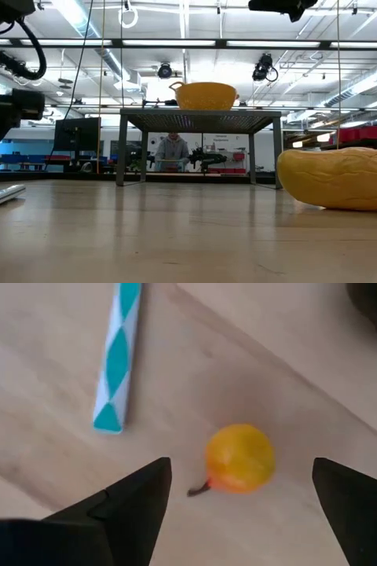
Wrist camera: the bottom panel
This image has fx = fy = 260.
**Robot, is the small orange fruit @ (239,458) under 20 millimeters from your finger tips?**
yes

